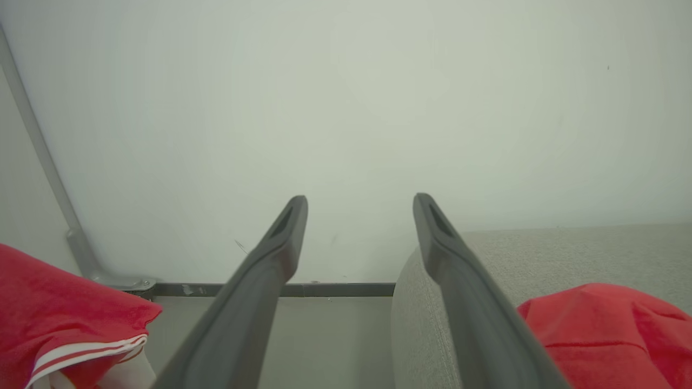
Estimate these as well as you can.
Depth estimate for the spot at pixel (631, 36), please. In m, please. 0.467 m.
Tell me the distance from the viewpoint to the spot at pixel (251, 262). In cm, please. 7.9 cm.
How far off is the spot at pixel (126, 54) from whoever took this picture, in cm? 56.5 cm.
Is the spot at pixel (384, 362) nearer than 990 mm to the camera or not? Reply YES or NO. YES.
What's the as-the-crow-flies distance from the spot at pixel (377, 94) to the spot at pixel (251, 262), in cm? 56.1 cm.
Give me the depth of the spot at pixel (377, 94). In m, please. 0.564 m.
